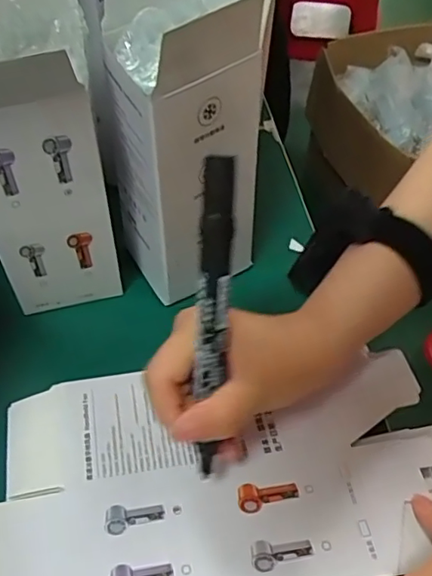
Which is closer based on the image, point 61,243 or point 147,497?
point 147,497

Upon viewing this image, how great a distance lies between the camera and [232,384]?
0.260 metres

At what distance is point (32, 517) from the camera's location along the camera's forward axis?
28.7cm

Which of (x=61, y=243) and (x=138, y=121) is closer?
(x=138, y=121)

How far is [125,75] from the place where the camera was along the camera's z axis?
0.939 feet

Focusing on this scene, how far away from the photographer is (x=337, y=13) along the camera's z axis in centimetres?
207.3

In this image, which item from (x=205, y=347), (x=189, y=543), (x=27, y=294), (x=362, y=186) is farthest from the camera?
(x=362, y=186)

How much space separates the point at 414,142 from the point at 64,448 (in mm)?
1111

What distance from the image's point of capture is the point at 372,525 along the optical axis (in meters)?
0.295

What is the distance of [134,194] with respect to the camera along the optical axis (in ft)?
1.156

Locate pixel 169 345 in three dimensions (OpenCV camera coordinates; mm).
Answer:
(-22, 28, 267)

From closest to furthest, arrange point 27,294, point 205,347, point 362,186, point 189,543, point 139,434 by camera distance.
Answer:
point 205,347 → point 189,543 → point 139,434 → point 27,294 → point 362,186

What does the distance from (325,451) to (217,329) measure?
0.375 feet

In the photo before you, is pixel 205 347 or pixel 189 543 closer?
pixel 205 347

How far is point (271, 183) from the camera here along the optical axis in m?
0.396

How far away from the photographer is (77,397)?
0.334 m

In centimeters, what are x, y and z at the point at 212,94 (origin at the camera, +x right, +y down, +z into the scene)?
(-0.2, -9.7, 28.7)

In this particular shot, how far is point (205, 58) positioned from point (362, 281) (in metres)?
0.141

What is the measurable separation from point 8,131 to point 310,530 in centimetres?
25.3

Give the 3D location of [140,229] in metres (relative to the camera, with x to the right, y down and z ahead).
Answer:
(-0.050, -0.039, 0.371)

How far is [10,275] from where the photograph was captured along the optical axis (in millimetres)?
349

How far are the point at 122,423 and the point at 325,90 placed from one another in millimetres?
1297

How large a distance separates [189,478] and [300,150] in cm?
129.0
